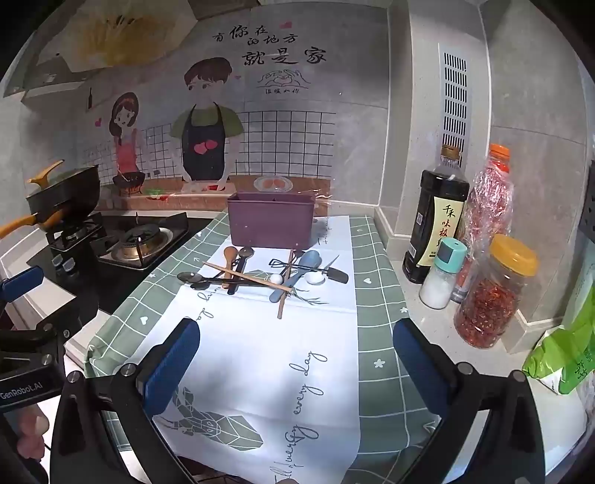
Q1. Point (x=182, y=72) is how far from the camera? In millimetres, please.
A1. 489 millimetres

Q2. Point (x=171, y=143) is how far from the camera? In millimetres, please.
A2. 617 millimetres

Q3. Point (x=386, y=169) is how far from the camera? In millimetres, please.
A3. 550 millimetres

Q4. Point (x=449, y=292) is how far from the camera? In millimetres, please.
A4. 322 millimetres

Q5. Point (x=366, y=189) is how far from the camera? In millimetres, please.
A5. 615 millimetres

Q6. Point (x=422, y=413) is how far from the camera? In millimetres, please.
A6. 166 millimetres

